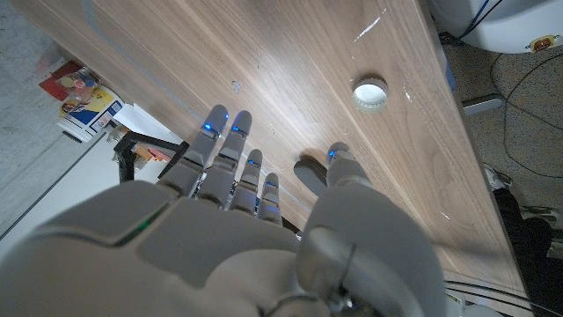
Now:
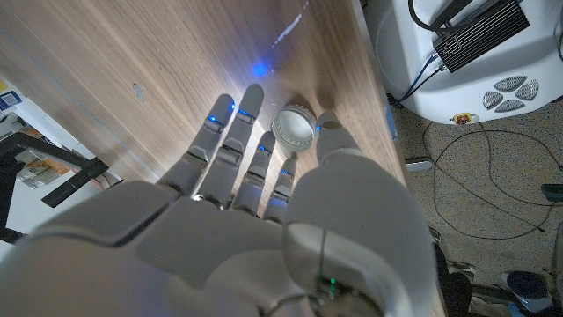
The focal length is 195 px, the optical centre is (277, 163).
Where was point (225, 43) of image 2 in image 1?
[316, 43]
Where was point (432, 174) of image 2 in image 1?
[502, 113]
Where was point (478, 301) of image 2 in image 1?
[559, 246]
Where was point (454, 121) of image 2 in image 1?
[531, 48]
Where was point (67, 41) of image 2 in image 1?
[183, 59]
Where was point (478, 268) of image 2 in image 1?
[562, 211]
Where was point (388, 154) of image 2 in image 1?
[448, 103]
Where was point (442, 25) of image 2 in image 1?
out of view
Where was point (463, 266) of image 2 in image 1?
[541, 210]
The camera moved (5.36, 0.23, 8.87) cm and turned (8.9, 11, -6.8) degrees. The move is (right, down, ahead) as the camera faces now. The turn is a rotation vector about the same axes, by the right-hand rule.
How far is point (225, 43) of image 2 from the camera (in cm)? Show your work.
In image 1: (316, 43)
Lens distortion: small, but non-square pixels can throw off triangulation
Depth by eye ≈ 15.6 cm
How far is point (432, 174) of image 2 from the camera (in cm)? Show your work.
In image 1: (502, 113)
Lens distortion: small
With the camera's turn undone = (502, 113) rotated by (-8.9, -11, 6.8) degrees = (429, 170)
Parallax in y = 170 − 174 = -4 px, too small to triangulate
Depth by eye ≈ 109.4 cm
